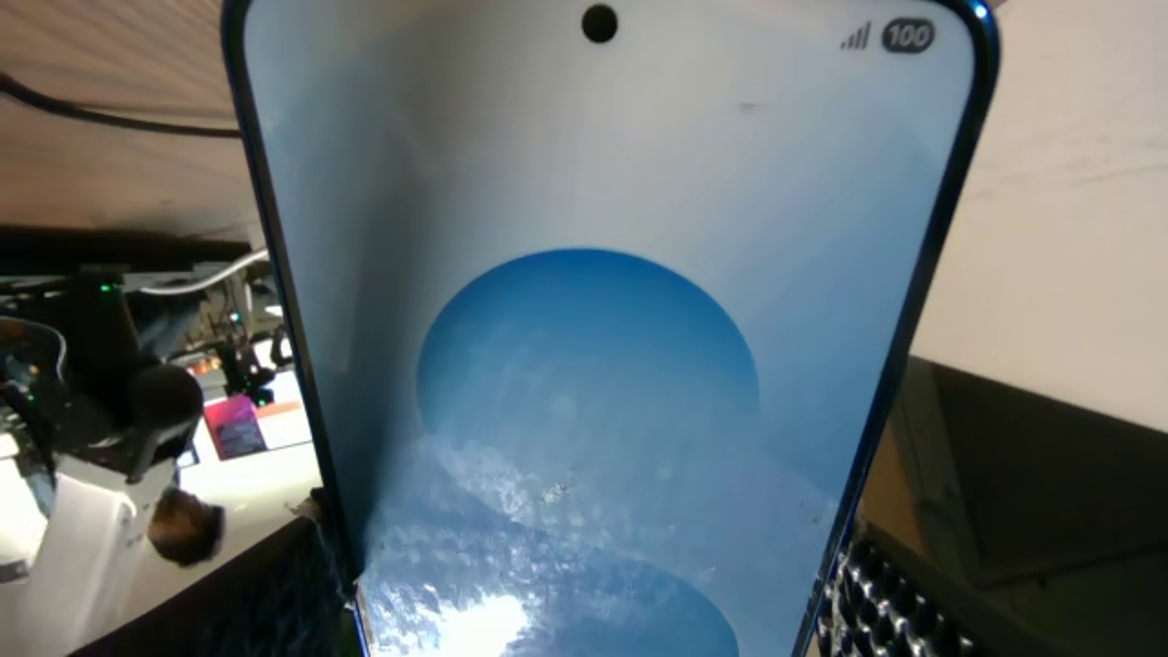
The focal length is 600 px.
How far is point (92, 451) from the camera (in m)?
0.413
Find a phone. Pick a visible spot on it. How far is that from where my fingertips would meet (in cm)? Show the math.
Where the fingertips would meet: at (583, 539), depth ≈ 9.5 cm
Phone: at (610, 199), depth ≈ 6.3 cm
Forward = object depth - fingertip depth = 6.3 - 9.5 = -3.2 cm
Right of the fingertips ≈ 0.3 cm
Down from the fingertips ≈ -4.7 cm
Straight-line distance = √(forward² + right² + down²) = √((-3.2)² + 0.3² + (-4.7)²) = 5.7 cm
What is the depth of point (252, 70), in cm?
6.0
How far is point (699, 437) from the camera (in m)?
0.076
